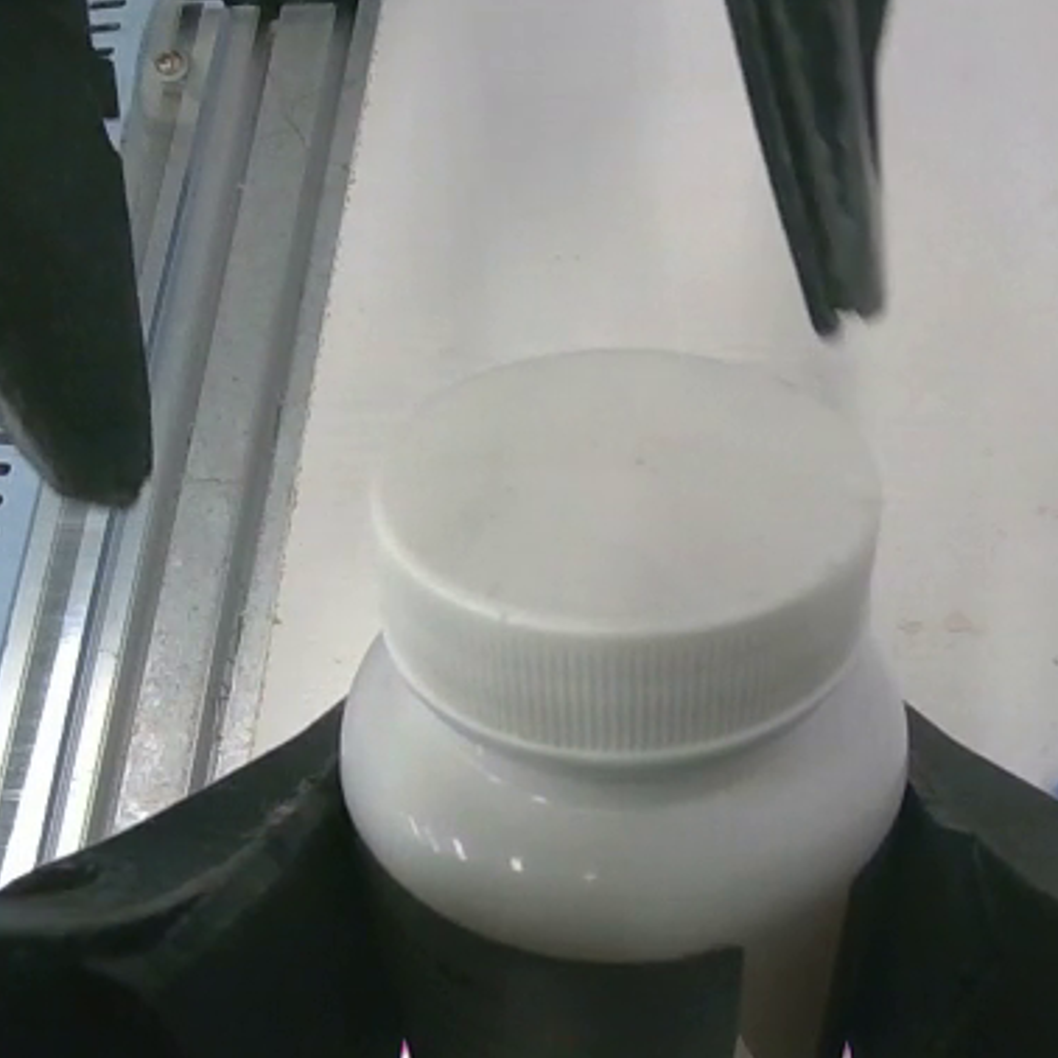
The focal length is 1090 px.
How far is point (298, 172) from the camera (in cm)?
37.7
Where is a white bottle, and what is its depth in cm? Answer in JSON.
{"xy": [625, 745], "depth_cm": 7.5}
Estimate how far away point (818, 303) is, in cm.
11.0
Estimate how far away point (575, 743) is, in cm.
7.5
